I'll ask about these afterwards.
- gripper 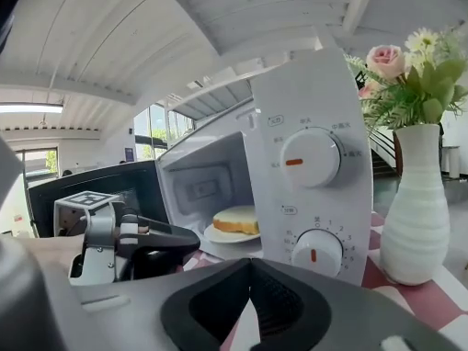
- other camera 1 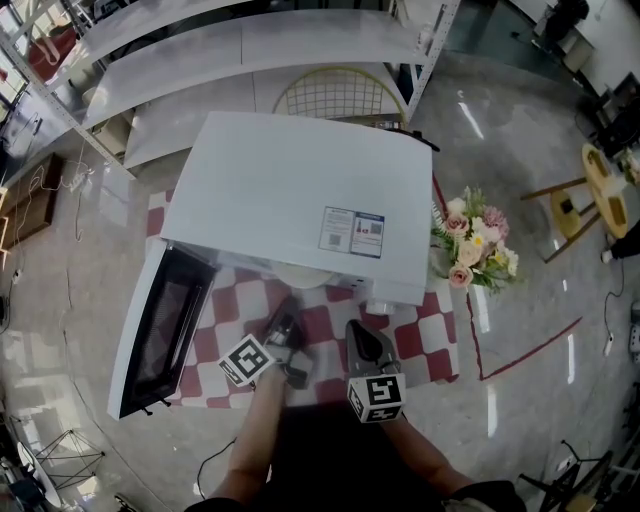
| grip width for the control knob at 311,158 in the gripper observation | 3.8cm |
